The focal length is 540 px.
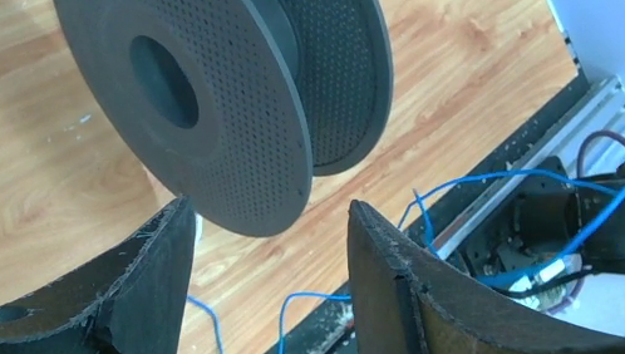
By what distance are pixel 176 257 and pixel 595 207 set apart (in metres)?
0.465

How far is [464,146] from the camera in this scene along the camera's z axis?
0.568m

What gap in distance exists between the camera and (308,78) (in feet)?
0.900

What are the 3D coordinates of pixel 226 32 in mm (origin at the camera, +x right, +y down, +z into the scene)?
(-35, -58, 213)

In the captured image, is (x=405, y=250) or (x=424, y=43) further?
(x=424, y=43)

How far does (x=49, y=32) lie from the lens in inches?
13.34

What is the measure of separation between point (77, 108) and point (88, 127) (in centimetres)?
1.4

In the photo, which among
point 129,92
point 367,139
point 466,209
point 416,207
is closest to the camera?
point 367,139

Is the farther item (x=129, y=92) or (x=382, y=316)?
(x=129, y=92)

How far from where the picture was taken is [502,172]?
1.958 feet

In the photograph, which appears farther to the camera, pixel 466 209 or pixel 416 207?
pixel 466 209

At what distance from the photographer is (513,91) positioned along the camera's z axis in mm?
628

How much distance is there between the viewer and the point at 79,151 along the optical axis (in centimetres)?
34.4

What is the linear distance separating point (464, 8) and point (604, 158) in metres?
0.284

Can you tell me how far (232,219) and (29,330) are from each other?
23.5 centimetres

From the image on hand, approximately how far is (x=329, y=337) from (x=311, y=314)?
26mm

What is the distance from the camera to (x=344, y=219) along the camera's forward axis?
466mm

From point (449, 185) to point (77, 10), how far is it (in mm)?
386

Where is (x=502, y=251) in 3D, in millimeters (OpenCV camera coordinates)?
(190, 74, 563)

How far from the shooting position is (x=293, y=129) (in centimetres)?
22.2

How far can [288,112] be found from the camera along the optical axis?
0.218 meters

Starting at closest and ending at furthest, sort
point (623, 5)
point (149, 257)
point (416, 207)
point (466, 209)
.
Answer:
point (149, 257) < point (416, 207) < point (466, 209) < point (623, 5)

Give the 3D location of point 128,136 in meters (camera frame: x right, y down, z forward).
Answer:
(-0.117, -0.026, 0.337)
